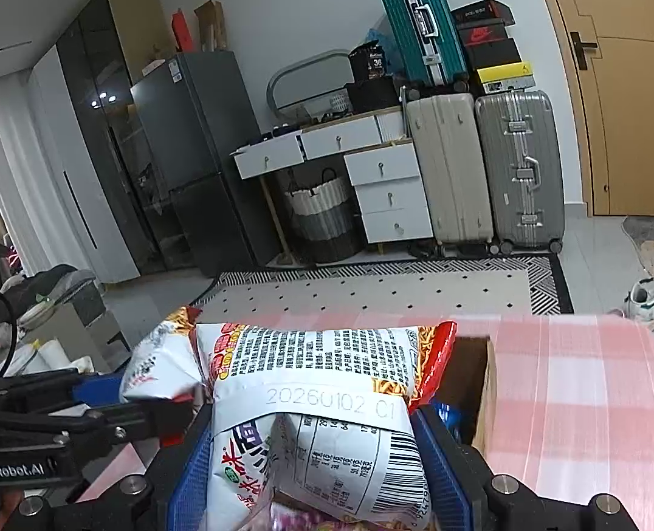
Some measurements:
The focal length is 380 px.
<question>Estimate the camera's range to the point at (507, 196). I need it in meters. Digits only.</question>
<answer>1.75</answer>
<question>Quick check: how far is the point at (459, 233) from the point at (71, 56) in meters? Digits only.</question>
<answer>3.63</answer>
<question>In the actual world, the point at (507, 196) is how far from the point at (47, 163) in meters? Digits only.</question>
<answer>4.14</answer>
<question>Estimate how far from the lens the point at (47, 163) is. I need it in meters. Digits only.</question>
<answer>3.03</answer>
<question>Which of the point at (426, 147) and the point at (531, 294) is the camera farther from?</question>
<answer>point at (426, 147)</answer>
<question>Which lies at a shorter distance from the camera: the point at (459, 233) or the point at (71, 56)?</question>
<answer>point at (459, 233)</answer>
